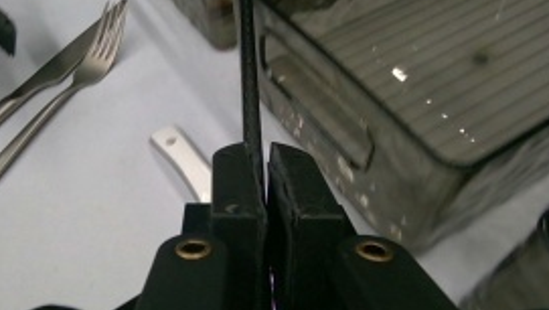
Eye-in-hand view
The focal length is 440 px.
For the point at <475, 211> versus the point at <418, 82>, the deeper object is the point at <418, 82>.
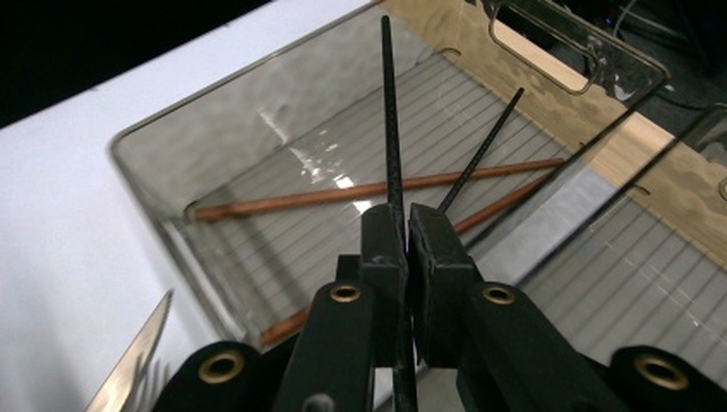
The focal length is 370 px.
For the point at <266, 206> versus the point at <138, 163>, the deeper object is the point at <266, 206>.
